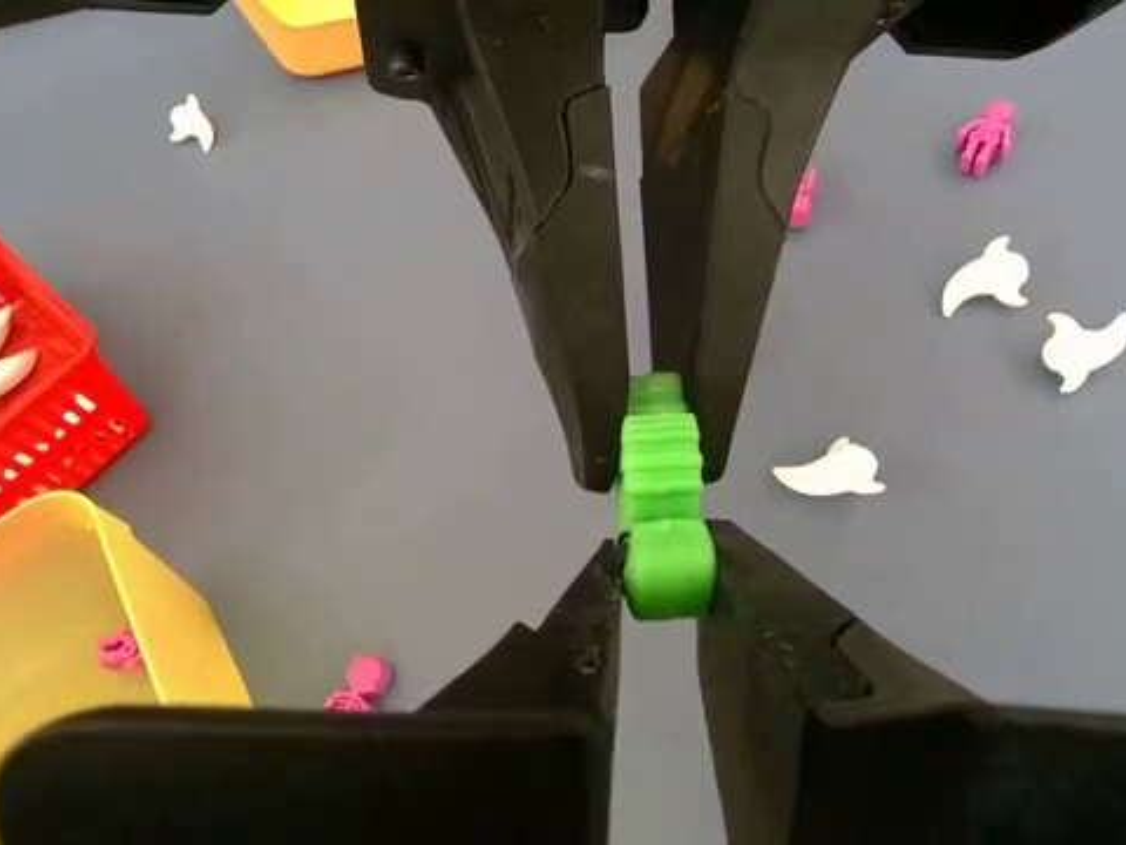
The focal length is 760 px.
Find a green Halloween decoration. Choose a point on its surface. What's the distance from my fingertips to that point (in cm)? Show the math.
Where the fingertips would meet: pixel (626, 563), depth ≈ 11.0 cm
Green Halloween decoration: pixel (660, 503), depth ≈ 9.9 cm
Forward = object depth - fingertip depth = 9.9 - 11.0 = -1.1 cm
Right of the fingertips ≈ 0.3 cm
Down from the fingertips ≈ -1.0 cm
Distance = sqrt(forward^2 + right^2 + down^2) = sqrt((-1.1)^2 + 0.3^2 + (-1.0)^2) = 1.5 cm
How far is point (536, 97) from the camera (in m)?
0.095
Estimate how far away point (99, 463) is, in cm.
30.2
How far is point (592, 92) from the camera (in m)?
0.096
